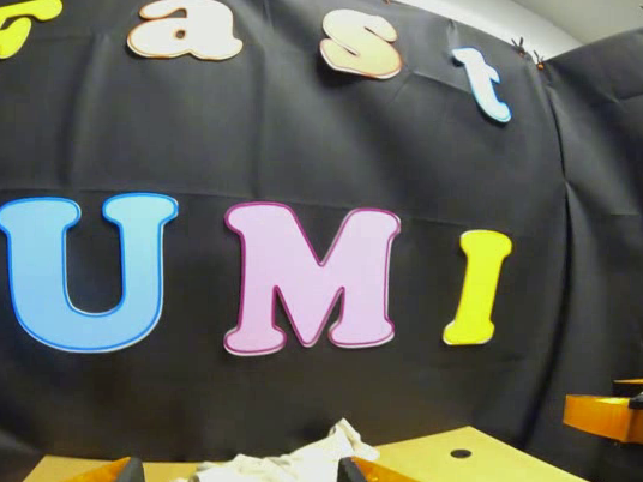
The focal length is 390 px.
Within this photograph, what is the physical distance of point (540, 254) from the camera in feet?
3.114

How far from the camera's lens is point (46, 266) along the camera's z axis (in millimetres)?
553

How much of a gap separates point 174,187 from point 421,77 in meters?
0.686

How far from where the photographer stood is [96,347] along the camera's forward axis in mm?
575

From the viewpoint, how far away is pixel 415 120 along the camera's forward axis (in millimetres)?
842

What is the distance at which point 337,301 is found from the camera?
29.08 inches

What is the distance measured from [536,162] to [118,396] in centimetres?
127.9

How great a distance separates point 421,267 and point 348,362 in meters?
0.275

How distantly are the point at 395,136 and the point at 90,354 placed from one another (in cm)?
79.8

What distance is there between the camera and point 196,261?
25.76 inches

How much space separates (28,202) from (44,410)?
47.7 centimetres

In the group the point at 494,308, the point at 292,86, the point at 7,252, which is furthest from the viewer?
the point at 494,308

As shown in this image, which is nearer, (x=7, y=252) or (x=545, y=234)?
(x=7, y=252)

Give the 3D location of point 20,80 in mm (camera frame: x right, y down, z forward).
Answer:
(-583, -418, 553)

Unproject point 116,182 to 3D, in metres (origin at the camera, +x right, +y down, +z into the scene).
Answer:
(-0.357, -0.130, 0.611)

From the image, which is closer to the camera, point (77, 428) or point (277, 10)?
point (77, 428)

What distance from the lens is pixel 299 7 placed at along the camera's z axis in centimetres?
78.9

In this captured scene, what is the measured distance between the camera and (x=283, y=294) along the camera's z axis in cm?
69.4

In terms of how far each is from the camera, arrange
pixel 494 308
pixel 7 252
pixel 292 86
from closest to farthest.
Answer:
pixel 7 252, pixel 292 86, pixel 494 308

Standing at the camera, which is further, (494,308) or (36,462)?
(494,308)

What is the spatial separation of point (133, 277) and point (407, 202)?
0.568 metres

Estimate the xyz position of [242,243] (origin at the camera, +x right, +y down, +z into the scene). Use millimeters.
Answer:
(-141, 5, 682)

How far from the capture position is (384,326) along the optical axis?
764 millimetres
